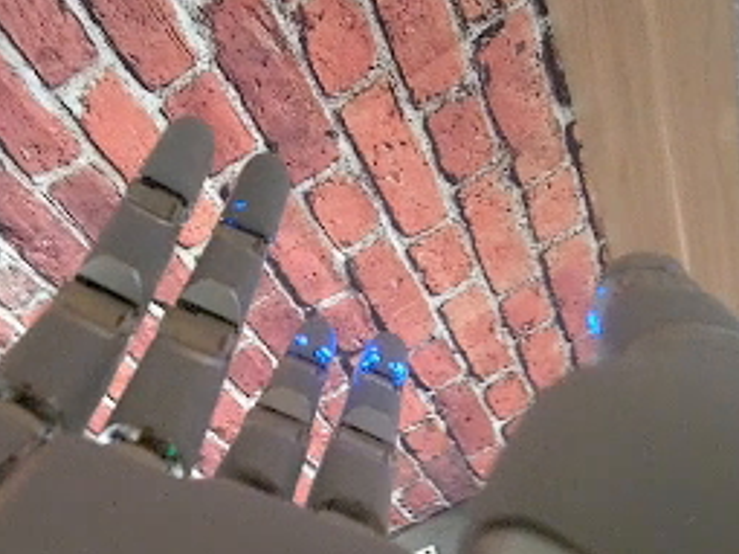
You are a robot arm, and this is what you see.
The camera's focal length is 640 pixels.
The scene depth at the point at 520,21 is 64 cm.
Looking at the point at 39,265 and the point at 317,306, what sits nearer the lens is the point at 39,265.
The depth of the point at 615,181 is 70 cm.
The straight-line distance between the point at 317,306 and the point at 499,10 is 34 cm.
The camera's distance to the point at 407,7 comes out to 59 cm.
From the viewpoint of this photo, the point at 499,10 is 62 cm away.
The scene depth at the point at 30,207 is 59 cm.
